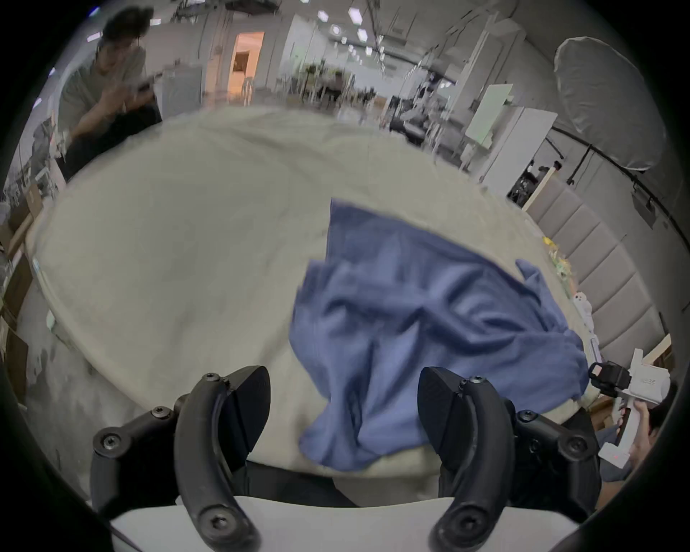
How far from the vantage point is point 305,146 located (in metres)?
0.43

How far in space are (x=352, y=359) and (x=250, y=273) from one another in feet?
0.42

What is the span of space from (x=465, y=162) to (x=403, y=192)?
13.407 feet

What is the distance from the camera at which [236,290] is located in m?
0.18

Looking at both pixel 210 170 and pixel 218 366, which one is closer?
pixel 218 366

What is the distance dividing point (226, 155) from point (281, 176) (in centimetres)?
15.3

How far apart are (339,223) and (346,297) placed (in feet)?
0.40

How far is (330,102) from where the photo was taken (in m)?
4.29

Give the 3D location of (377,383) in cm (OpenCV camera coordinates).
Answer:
(2.7, 9.1, 15.9)

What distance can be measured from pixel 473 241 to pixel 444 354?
30.2 cm

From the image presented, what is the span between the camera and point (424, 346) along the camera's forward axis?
7.48 inches

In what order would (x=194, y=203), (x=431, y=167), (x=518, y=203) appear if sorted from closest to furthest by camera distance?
(x=194, y=203)
(x=431, y=167)
(x=518, y=203)

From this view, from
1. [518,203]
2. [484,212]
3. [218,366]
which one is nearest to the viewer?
[218,366]

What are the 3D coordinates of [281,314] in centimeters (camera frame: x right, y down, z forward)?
(-5.9, 3.4, 17.9)

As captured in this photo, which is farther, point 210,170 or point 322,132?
point 322,132

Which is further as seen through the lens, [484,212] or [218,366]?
[484,212]

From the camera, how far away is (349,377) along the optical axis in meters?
0.15

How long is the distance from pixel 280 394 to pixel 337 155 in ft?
1.61

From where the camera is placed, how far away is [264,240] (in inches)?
8.79

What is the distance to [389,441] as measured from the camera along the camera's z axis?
0.13m

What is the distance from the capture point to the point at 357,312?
0.19 m

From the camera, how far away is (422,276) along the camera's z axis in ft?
0.82

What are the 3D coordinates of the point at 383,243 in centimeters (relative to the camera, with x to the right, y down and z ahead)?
(5.1, -4.4, 26.6)
